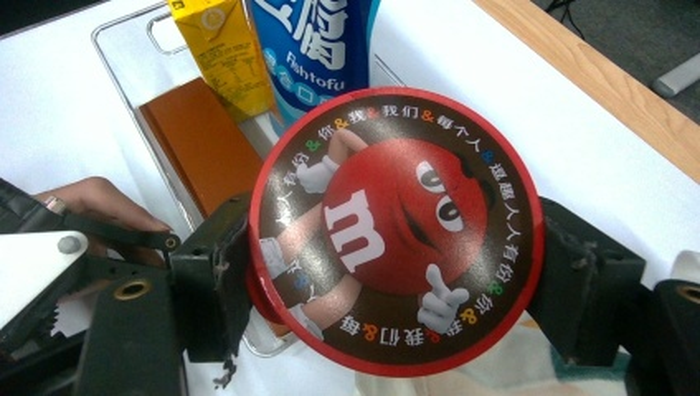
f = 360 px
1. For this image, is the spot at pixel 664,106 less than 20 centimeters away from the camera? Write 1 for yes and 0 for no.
0
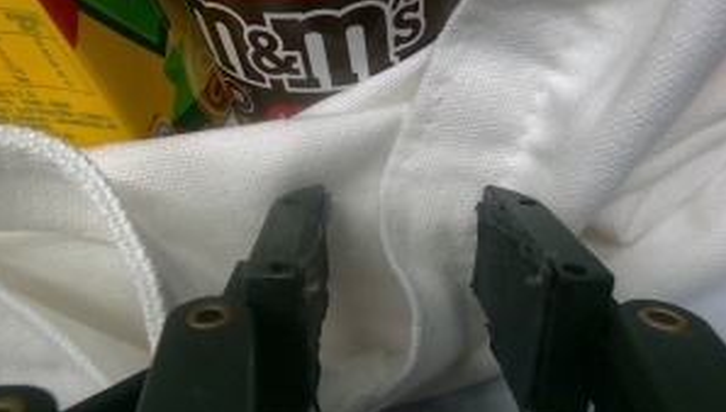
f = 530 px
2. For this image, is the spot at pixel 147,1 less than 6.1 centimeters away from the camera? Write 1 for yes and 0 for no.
0
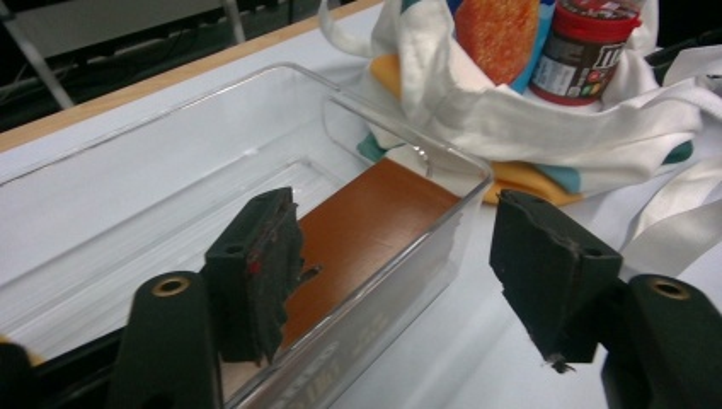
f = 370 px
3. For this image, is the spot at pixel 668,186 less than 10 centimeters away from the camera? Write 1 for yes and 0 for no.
0
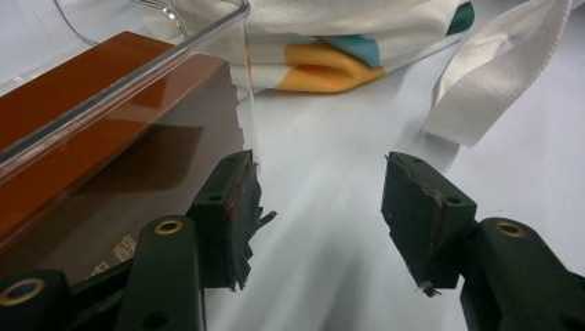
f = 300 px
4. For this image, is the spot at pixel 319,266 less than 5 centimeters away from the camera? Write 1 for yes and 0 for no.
0
